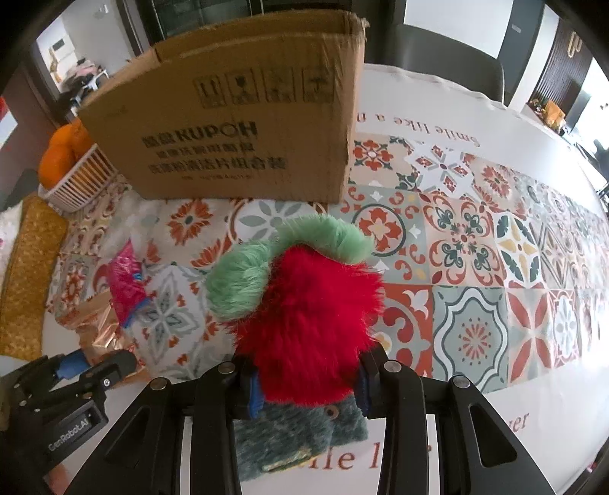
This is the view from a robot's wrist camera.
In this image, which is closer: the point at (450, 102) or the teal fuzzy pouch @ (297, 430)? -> teal fuzzy pouch @ (297, 430)
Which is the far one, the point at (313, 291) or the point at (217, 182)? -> point at (217, 182)
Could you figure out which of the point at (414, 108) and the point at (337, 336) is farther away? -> point at (414, 108)
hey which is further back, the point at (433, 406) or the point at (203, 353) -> point at (203, 353)
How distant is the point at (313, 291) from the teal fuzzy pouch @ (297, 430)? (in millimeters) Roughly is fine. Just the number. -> 104
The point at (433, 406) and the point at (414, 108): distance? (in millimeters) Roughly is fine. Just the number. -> 386
